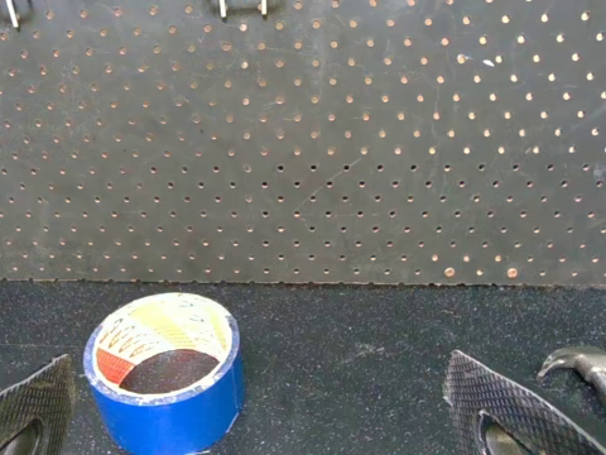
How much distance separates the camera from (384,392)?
273mm

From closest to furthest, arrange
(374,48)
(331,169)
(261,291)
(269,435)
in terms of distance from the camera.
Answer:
1. (269,435)
2. (374,48)
3. (331,169)
4. (261,291)

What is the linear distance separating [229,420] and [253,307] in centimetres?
10.9

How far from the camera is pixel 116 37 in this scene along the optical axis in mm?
292

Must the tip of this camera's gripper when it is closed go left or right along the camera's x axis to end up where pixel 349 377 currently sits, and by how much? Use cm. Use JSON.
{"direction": "right", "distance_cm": 4.0}

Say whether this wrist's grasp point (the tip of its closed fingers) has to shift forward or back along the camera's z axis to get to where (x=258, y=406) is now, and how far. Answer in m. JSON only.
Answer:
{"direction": "forward", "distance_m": 0.160}

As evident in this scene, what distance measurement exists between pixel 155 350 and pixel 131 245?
0.11 meters

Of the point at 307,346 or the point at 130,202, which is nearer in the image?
the point at 307,346

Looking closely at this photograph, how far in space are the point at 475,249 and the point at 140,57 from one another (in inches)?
12.06

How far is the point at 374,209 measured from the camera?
0.34 metres

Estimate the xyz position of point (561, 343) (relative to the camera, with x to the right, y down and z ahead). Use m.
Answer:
(0.185, 0.083, 0.316)

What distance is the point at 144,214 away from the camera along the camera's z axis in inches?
13.50

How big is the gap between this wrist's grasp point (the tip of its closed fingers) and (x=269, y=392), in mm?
187

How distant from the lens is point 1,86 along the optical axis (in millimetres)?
301

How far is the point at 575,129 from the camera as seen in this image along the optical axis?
0.33 m

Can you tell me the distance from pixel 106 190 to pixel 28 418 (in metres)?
0.29

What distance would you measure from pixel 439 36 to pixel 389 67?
0.04m

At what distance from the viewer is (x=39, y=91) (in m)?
0.30

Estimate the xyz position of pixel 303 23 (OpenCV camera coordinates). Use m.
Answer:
(0.000, -0.144, 0.294)

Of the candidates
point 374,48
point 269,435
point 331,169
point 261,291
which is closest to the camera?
point 269,435

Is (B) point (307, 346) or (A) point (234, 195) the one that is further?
(A) point (234, 195)

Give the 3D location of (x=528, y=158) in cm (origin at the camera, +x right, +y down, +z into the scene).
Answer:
(17.0, -5.2, 33.4)

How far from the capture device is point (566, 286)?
0.37 meters

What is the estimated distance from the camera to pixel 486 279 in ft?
1.21

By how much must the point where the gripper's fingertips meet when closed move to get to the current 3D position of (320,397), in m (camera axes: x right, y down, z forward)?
(0.021, 0.078, 0.168)

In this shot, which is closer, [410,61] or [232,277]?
[410,61]

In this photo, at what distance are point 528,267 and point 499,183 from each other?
80 mm
